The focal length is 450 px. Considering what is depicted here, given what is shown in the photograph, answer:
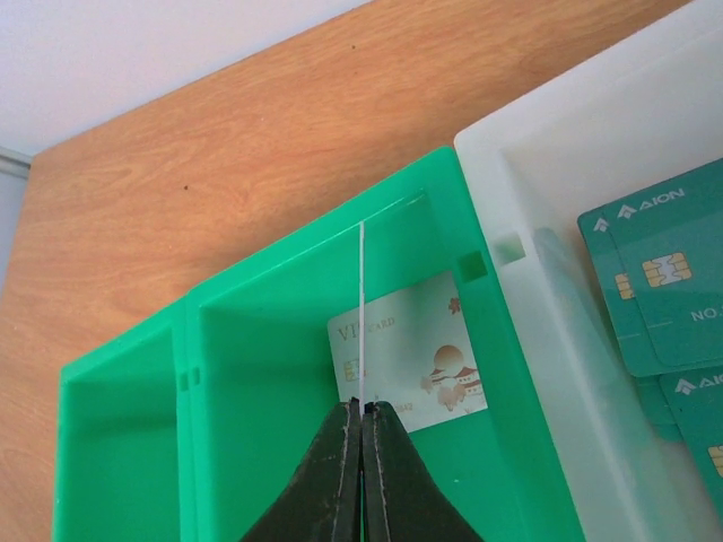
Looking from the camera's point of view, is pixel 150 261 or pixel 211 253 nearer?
pixel 211 253

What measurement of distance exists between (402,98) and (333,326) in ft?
0.409

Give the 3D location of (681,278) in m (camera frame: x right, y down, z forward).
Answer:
(0.094, 0.003, 0.128)

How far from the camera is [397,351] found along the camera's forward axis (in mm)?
189

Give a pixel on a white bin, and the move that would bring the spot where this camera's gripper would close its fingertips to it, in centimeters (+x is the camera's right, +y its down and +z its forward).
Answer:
(542, 169), offset (4.9, -6.0, 2.4)

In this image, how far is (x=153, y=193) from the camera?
15.07 inches

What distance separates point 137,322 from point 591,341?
344mm

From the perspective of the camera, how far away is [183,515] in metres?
0.152

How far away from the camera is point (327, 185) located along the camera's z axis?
257 mm

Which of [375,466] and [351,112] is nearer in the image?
[375,466]

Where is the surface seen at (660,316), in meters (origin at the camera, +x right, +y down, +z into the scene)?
(0.089, 0.014, 0.130)

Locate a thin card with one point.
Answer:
(362,305)

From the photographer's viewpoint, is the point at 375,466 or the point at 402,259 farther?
the point at 402,259

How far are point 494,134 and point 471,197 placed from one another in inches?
0.64

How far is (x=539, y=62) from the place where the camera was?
192mm

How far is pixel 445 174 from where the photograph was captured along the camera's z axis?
11.5 cm

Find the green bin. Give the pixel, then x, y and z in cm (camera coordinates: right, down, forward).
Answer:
[260,373], at (-4.0, 4.3, 17.9)

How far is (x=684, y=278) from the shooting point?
12.8cm

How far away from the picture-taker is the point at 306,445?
0.607 feet

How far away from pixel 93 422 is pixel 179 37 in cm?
26.6
